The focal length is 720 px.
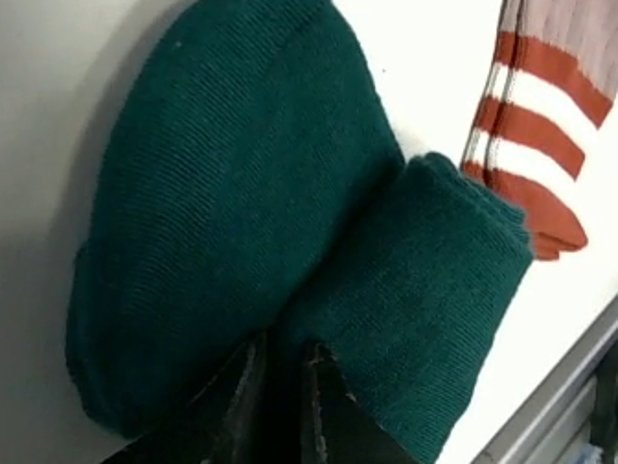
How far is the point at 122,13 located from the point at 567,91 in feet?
0.52

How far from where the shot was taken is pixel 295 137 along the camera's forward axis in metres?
0.13

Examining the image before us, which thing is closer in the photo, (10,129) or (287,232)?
(10,129)

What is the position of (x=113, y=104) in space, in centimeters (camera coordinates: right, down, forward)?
(-3.1, -2.0, 11.5)

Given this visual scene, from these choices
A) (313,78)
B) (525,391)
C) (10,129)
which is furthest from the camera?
(525,391)

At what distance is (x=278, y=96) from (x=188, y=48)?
0.061 ft

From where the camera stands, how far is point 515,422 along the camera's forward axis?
292 mm

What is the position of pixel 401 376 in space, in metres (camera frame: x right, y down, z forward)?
(0.019, 0.029, 0.144)

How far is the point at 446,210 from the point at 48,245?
0.08m

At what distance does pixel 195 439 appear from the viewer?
0.09 meters

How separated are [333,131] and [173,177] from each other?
0.122 feet

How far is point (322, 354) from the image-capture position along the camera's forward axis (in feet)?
0.44

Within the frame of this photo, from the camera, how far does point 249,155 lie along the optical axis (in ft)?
0.41

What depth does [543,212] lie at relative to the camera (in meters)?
0.22

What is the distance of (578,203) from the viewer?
10.94 inches

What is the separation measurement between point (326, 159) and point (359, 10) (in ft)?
0.12

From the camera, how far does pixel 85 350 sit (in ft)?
0.38

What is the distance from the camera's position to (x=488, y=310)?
0.15m

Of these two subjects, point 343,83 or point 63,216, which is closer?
point 63,216

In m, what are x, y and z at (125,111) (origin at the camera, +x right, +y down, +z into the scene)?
(-0.029, -0.019, 0.115)

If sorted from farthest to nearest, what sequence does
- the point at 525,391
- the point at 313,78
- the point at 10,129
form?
the point at 525,391
the point at 313,78
the point at 10,129

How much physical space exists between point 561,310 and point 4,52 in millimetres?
249

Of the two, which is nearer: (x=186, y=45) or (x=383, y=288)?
(x=186, y=45)
